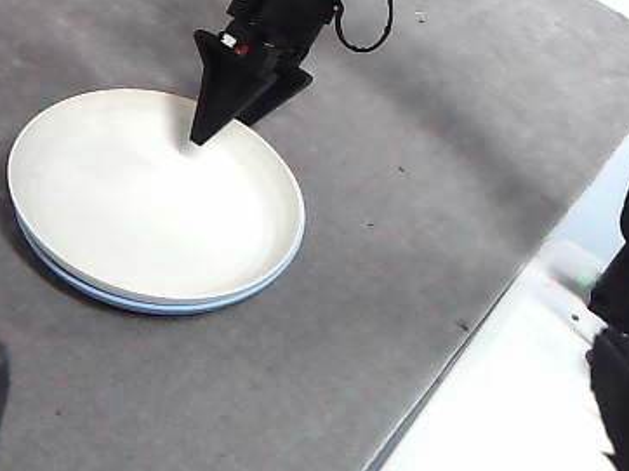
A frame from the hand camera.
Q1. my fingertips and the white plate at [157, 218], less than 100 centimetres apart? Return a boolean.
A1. True

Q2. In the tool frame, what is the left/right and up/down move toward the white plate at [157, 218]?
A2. 10.3 centimetres left; 15.4 centimetres down

